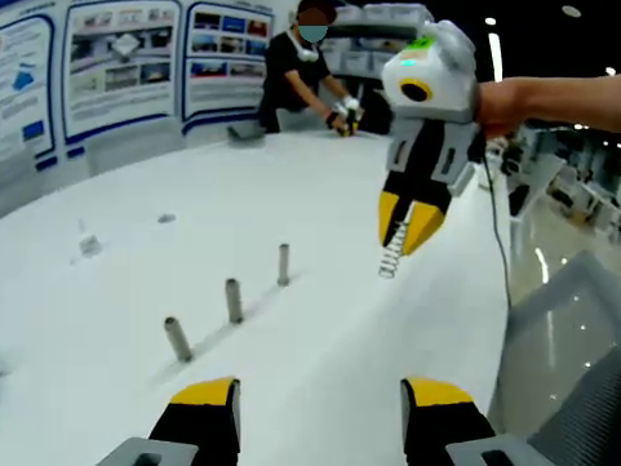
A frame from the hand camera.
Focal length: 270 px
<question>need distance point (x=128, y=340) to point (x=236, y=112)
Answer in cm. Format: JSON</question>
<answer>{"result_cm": 255.9}</answer>
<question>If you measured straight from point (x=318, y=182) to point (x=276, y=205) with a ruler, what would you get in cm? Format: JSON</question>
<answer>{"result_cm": 19.6}</answer>
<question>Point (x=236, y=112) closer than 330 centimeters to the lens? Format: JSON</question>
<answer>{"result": true}</answer>
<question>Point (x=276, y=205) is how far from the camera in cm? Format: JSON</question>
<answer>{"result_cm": 57.1}</answer>
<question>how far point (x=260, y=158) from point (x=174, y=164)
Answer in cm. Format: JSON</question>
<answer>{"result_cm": 30.1}</answer>
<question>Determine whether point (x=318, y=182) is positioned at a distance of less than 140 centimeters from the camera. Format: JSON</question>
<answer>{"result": true}</answer>
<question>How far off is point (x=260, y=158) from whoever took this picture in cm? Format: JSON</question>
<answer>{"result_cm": 92.9}</answer>
